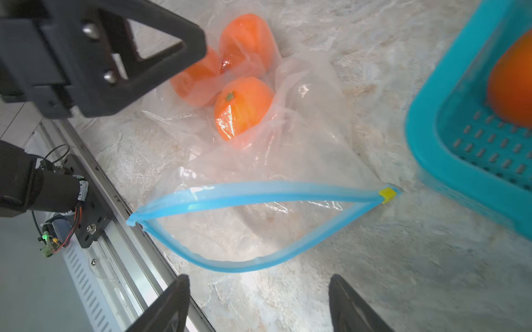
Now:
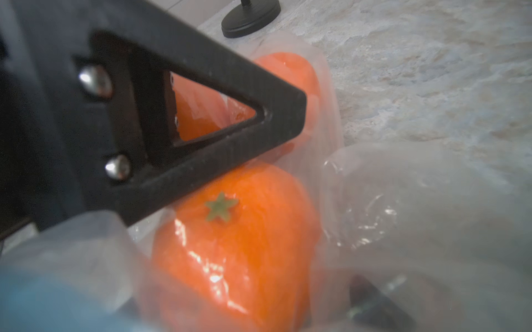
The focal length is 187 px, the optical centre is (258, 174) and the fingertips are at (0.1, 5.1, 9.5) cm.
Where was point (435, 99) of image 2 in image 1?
[359, 24]
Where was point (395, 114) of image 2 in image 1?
[336, 38]
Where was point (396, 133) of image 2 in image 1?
[335, 51]
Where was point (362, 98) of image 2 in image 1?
[319, 28]
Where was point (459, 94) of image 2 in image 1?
[371, 19]
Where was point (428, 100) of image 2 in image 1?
[355, 25]
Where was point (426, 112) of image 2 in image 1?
[353, 34]
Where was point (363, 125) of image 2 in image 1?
[318, 48]
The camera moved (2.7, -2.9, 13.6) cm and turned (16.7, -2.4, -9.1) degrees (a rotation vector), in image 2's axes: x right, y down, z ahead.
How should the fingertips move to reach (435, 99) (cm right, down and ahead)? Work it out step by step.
Match in image 1: (359, 24)
Lens distortion: small
With the camera's turn undone = (359, 24) rotated by (-16.7, 2.4, 9.1) degrees = (369, 111)
Disparity in x = 369 − 435 = -66 px
Pixels from centre = 369 − 258 = 111 px
Depth = (focal length × move right − pixels from centre × move ahead) ÷ disparity = (187 × 2.7 − 111 × 13.6) ÷ (-66) = (504.9 − 1509.6) ÷ (-66) = -1004.7 ÷ (-66) = 15.2 cm
Right of the camera ≈ 14.5 cm
Down from the camera ≈ -5.8 cm
Offset = (right, down, depth) − fingertips = (14.5, -5.8, 15.2) − (0.1, 5.1, 9.5) = (14.4, -10.9, 5.7) cm
Between the fingers? no
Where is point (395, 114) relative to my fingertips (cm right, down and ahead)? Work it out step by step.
Match in image 1: (336, 38)
Lens distortion: small
With the camera's turn undone = (336, 38) rotated by (-16.7, 2.4, 9.1) degrees = (348, 119)
Disparity in x = 348 − 395 = -47 px
Pixels from centre = 348 − 258 = 90 px
Depth = (focal length × move right − pixels from centre × move ahead) ÷ disparity = (187 × 2.7 − 90 × 13.6) ÷ (-47) = (504.9 − 1224) ÷ (-47) = -719.1 ÷ (-47) = 15.3 cm
Right of the camera ≈ 11.3 cm
Down from the camera ≈ -4.6 cm
Offset = (right, down, depth) − fingertips = (11.3, -4.6, 15.3) − (0.1, 5.1, 9.5) = (11.2, -9.7, 5.8) cm
Between the fingers? no
